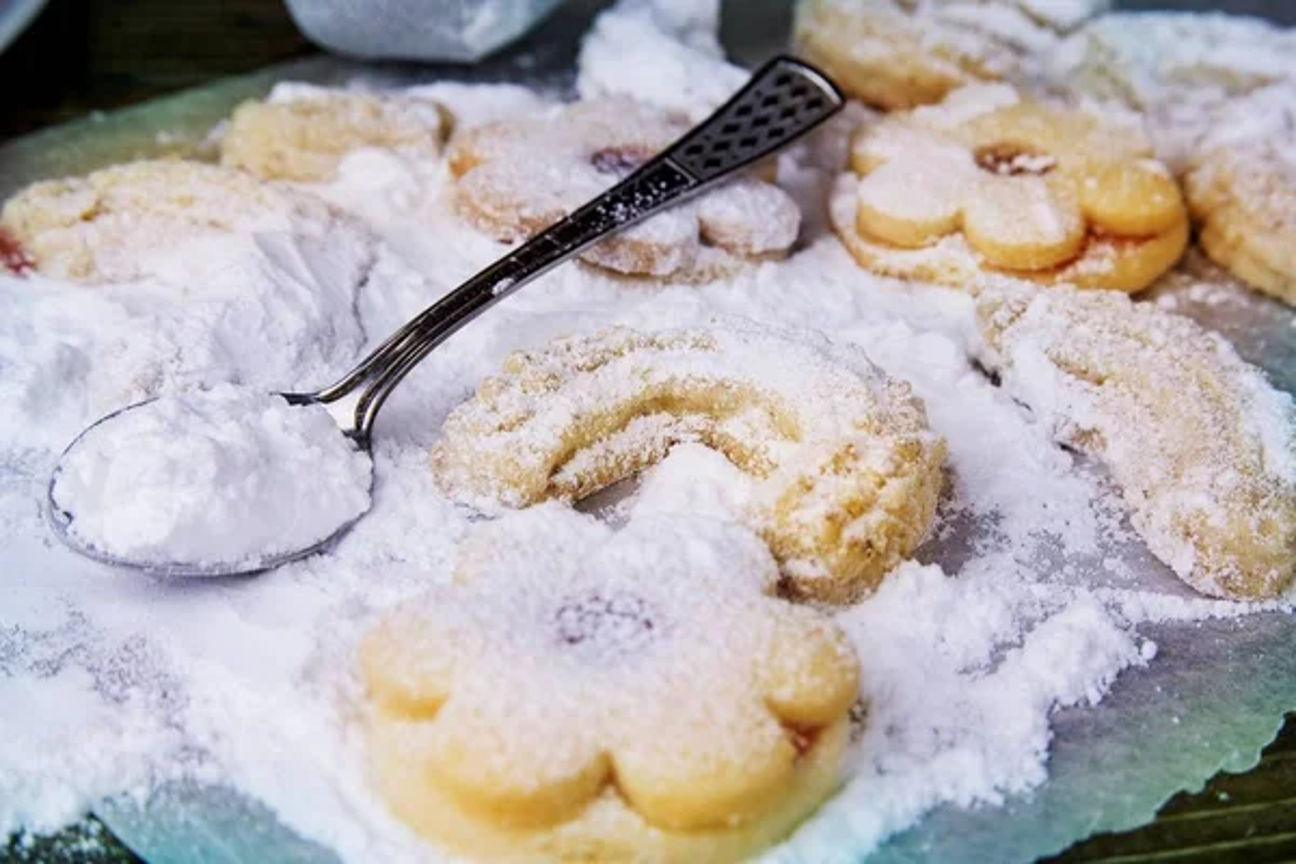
The overall length of the flower-shaped cookie at (x=1009, y=197) works out to 47 mm.
